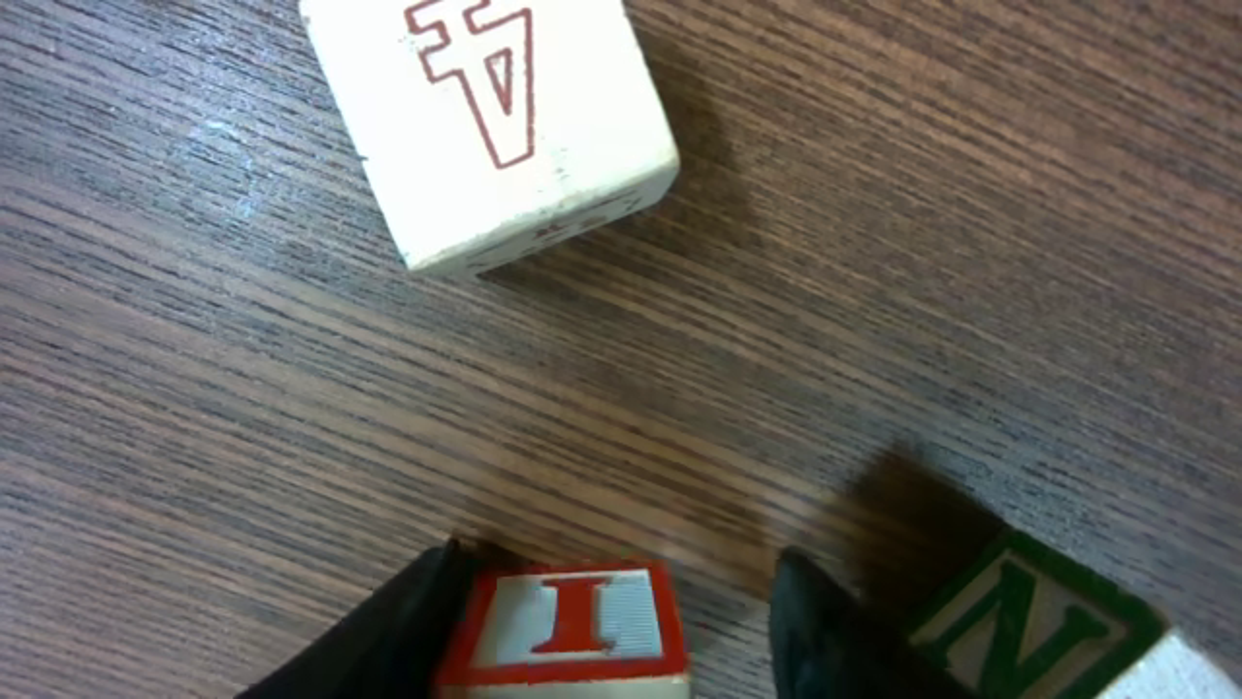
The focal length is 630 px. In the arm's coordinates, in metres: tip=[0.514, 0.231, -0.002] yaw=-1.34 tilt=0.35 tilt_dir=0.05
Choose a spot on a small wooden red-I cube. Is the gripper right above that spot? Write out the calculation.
Small wooden red-I cube: pixel (565, 626)
Going straight down, the gripper lands at: (613, 578)
Gap right in the picture ~ -0.008 m
Gap up in the picture ~ -0.001 m
Picture right, in the arm's axes = (cos(yaw), sin(yaw)) = (cos(-1.34), sin(-1.34)) = (0.229, -0.973)
Picture up, in the arm's axes = (-sin(yaw), cos(yaw)) = (0.973, 0.229)
Move = gap right * picture right + gap up * picture up = -0.008 * (0.229, -0.973) + (-0.001) * (0.973, 0.229) = (-0.003, 0.008) m
Goal = tip + move = (0.514, 0.231) + (-0.003, 0.008) = (0.511, 0.239) m
Distance to move = sqrt((-0.003)**2 + 0.008**2) = 0.009 m
Lined up (within 0.02 m)? 0.009 < 0.02, so yes
